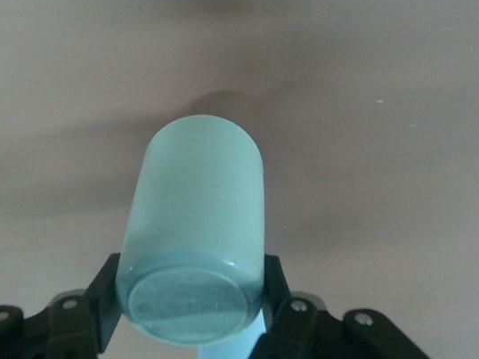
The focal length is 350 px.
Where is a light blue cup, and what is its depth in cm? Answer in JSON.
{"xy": [190, 273], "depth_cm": 12.0}
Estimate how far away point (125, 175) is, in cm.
26.5
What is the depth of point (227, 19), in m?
0.21
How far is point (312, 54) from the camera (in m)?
0.22
